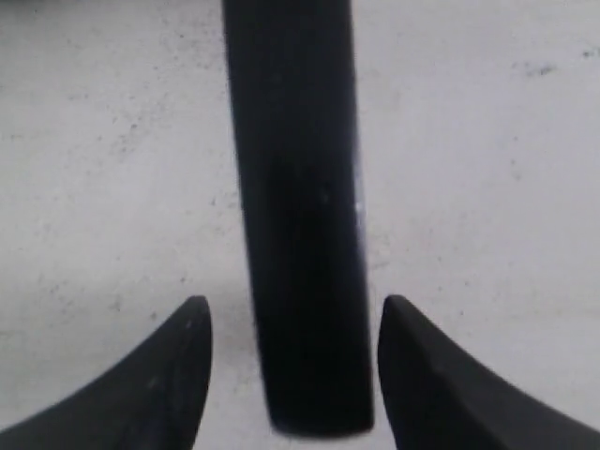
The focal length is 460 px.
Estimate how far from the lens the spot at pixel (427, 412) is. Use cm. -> Depth: 8.4 centimetres.
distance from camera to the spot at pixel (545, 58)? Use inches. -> About 4.9 inches.
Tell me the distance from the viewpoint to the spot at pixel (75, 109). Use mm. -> Approximately 139 millimetres.
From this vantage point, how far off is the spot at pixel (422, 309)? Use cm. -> Depth: 13.4 centimetres.
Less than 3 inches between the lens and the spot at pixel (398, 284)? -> No.
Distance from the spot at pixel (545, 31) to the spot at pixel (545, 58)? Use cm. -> Roughly 0.7 centimetres.
